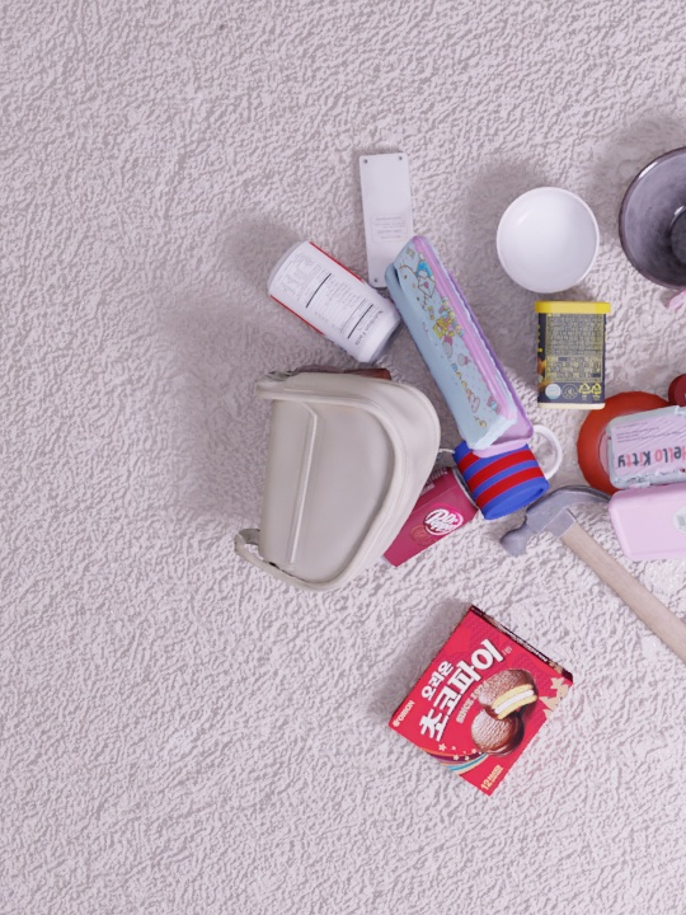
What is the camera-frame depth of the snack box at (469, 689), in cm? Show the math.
Edges: (523, 640), (436, 760)
Actual span across the view: about 15.8 cm
Span in pixels = sqrt((523 - 436)^2 + (760 - 640)^2) = 148 px
Focal length: about 1170 px
Distance from the camera = focal length * actual span / span in pixels = 1170 * 15.8 / 148 = 124.9 cm
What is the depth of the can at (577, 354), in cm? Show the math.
Edges: (572, 301), (572, 408)
Actual span across the view: about 10.6 cm
Span in pixels = 408 - 301 = 107 px
Distance from the camera = focal length * actual span / span in pixels = 1170 * 10.6 / 107 = 115.9 cm
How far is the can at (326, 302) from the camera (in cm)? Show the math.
Edges: (279, 260), (389, 342)
Actual span across the view: about 14.0 cm
Span in pixels = sqrt((389 - 279)^2 + (342 - 260)^2) = 137 px
Distance from the camera = focal length * actual span / span in pixels = 1170 * 14.0 / 137 = 119.6 cm
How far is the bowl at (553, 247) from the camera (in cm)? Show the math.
Edges: (547, 186), (547, 294)
Actual span across the view: about 10.9 cm
Span in pixels = 294 - 186 = 108 px
Distance from the camera = focal length * actual span / span in pixels = 1170 * 10.9 / 108 = 118.1 cm
